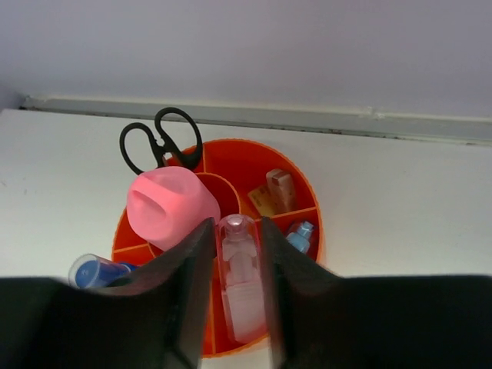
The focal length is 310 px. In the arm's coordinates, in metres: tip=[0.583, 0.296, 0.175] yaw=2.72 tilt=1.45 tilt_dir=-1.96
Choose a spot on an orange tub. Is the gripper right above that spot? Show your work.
Orange tub: at (233, 168)
Going straight down, the gripper lands at: (236, 225)
Gap right in the picture ≈ -0.026 m
Gap up in the picture ≈ 0.088 m
Picture right, in the arm's axes = (cos(yaw), sin(yaw)) = (cos(2.72), sin(2.72)) = (-0.912, 0.409)
Picture up, in the arm's axes = (-sin(yaw), cos(yaw)) = (-0.409, -0.912)
Move = gap right * picture right + gap up * picture up = -0.026 * (-0.912, 0.409) + 0.088 * (-0.409, -0.912) = (-0.012, -0.091) m
Goal = tip + move = (0.583, 0.296) + (-0.012, -0.091) = (0.571, 0.205) m
Distance to move = sqrt((-0.012)^2 + (-0.091)^2) = 0.092 m
Lined up (within 0.02 m)? 0.092 >= 0.02, so no
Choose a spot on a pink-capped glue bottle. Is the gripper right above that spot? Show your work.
Pink-capped glue bottle: at (170, 201)
Going straight down, the gripper lands at: (236, 225)
Gap right in the picture ≈ -0.027 m
Gap up in the picture ≈ 0.008 m
Picture right, in the arm's axes = (cos(yaw), sin(yaw)) = (cos(2.72), sin(2.72)) = (-0.912, 0.409)
Picture up, in the arm's axes = (-sin(yaw), cos(yaw)) = (-0.409, -0.912)
Move = gap right * picture right + gap up * picture up = -0.027 * (-0.912, 0.409) + 0.008 * (-0.409, -0.912) = (0.021, -0.018) m
Goal = tip + move = (0.583, 0.296) + (0.021, -0.018) = (0.604, 0.278) m
Distance to move = sqrt(0.021^2 + (-0.018)^2) = 0.028 m
Lined up (within 0.02 m)? 0.028 >= 0.02, so no
